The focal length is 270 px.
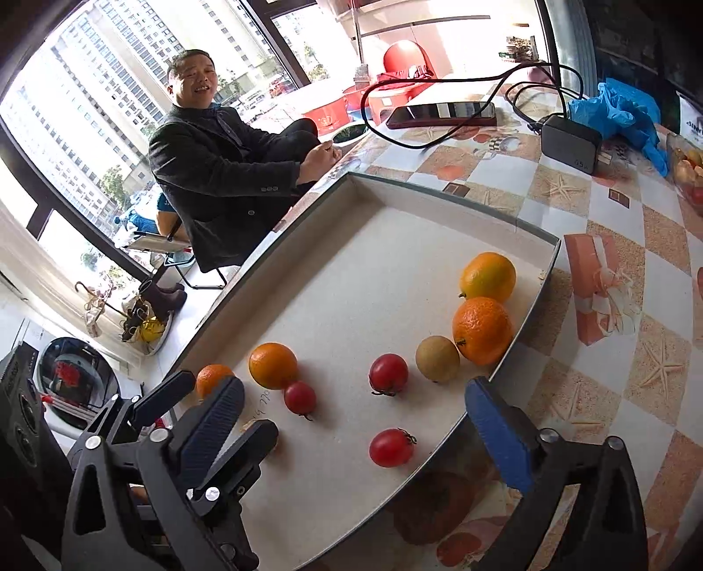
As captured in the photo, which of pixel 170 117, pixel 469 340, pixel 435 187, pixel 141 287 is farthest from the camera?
pixel 141 287

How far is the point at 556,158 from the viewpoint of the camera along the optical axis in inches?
7.76

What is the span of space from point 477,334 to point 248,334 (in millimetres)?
192

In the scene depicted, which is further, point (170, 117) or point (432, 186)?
point (170, 117)

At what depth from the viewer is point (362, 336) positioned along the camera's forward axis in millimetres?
190

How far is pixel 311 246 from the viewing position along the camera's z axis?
0.260m

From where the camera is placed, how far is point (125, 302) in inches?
49.28

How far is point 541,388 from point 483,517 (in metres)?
0.082

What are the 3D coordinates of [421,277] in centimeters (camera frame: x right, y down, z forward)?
(4.9, -1.6, 19.5)

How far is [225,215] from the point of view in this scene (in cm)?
77.3

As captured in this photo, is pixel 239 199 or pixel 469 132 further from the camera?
pixel 239 199

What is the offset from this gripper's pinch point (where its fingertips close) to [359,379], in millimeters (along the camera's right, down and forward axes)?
(2, 16, 45)

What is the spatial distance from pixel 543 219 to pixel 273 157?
2.426ft

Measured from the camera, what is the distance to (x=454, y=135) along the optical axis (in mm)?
279

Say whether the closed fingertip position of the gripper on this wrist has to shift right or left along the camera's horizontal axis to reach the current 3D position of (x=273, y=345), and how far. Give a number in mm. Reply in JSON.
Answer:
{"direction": "left", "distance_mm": 57}

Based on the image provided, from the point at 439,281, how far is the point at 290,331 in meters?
0.123

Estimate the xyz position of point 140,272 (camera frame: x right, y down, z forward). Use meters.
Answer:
(-1.387, -0.176, 1.354)

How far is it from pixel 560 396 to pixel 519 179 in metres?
0.196

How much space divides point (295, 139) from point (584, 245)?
29.90 inches

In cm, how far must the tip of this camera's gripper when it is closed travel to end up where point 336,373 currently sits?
5.7

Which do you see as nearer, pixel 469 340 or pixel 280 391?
pixel 469 340

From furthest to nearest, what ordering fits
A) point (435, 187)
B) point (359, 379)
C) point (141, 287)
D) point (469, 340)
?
1. point (141, 287)
2. point (435, 187)
3. point (359, 379)
4. point (469, 340)

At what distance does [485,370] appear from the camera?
0.472ft

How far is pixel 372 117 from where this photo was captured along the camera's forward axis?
4.469 feet

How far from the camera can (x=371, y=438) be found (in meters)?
0.151

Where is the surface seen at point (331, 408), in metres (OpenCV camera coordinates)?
(-0.015, 0.072, 0.170)

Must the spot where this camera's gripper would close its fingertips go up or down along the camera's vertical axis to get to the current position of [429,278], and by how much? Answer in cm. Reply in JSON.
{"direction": "up", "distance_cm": 5.2}
